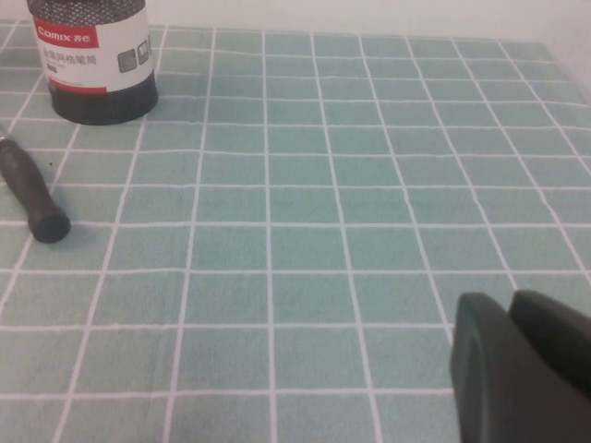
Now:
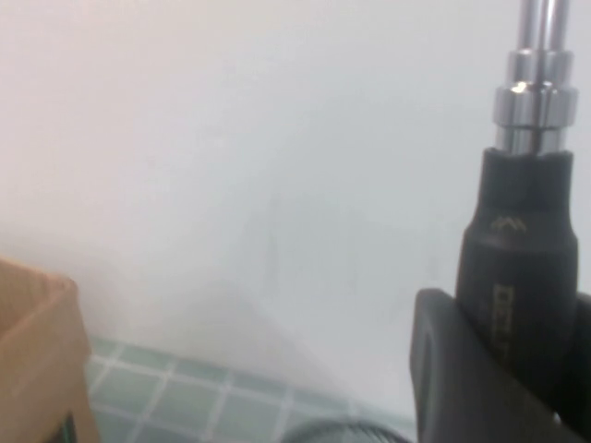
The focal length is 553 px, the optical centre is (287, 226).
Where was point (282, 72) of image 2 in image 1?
out of view
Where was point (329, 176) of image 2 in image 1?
out of view
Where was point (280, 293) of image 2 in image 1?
out of view
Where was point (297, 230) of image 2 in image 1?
out of view
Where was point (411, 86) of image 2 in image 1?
out of view
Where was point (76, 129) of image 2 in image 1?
out of view
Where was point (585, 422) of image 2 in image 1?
on the gripper
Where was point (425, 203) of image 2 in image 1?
out of view
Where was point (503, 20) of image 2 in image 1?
out of view
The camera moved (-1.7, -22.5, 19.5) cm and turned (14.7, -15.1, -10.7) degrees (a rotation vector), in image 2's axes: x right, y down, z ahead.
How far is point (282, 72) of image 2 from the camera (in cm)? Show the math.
In image 1: out of view, so can't triangulate
Depth by eye ≈ 33.4 cm
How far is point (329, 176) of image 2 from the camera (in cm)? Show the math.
In image 1: out of view, so can't triangulate
Depth by eye ≈ 35.6 cm
